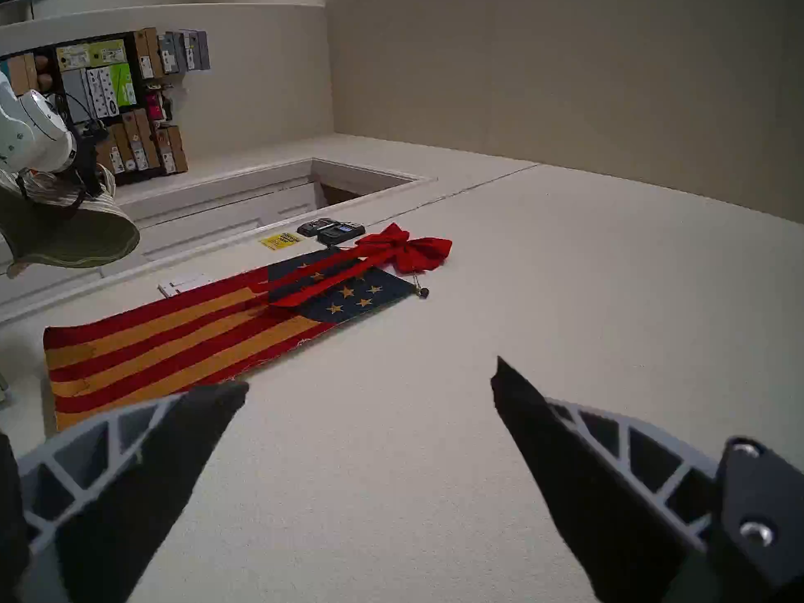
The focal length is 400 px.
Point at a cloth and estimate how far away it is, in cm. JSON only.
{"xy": [225, 328], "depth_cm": 79.1}
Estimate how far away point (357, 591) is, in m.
0.372
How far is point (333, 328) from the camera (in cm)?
78.5
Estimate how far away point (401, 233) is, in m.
1.074
